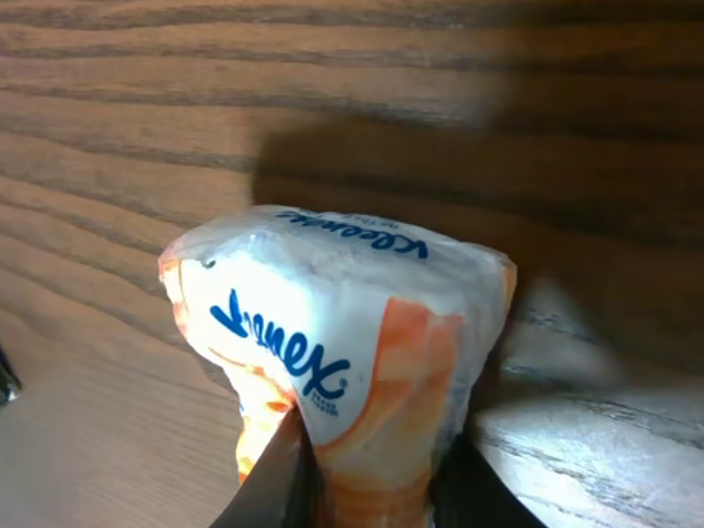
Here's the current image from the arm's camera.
1. From this vantage point, how far off is the Kleenex pack @ (348, 327)? Use inches. Just the number.
2.7
2. how far away is the point at (382, 410) from the camera in this shot
Use inches. Just the number.
2.7
3. What's the depth to the point at (221, 23)? Use inches. Just the number.
3.3
4. Determine whether the point at (0, 23) is positioned farther from the camera than the point at (651, 386).
yes
